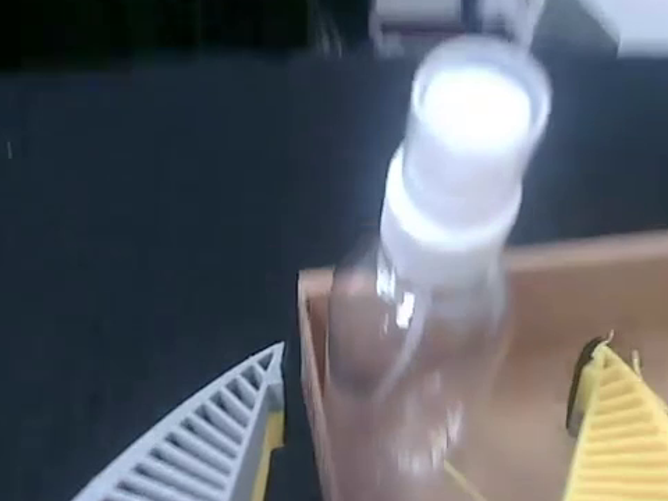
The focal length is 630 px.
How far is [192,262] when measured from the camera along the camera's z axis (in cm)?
27.1

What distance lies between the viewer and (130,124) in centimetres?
33.7

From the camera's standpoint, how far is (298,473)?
207 mm

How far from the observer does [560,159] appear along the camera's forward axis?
1.088 feet

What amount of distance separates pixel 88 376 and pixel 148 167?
11.9cm

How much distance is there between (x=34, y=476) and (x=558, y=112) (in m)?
0.314

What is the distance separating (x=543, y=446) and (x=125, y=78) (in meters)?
0.294

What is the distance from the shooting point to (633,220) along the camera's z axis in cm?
30.1

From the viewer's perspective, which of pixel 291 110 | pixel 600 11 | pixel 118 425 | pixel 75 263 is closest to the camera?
pixel 118 425

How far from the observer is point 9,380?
0.229m

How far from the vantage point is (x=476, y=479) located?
0.208 m

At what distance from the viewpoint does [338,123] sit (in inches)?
13.57

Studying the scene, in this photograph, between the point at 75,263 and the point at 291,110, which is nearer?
the point at 75,263

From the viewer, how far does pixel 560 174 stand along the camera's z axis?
0.323 metres

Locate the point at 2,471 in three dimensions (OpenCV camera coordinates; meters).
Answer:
(-0.105, 0.070, 0.206)

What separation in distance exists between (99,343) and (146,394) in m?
0.031

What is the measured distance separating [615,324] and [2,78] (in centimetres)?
34.1

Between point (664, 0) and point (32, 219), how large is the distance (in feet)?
3.236

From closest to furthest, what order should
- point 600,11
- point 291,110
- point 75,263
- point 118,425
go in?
point 118,425 → point 75,263 → point 291,110 → point 600,11

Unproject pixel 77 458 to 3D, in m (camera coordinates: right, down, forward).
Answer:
(-0.083, 0.067, 0.209)

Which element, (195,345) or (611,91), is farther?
(611,91)

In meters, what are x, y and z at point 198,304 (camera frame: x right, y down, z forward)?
(-0.054, 0.021, 0.255)

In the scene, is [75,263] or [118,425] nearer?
[118,425]
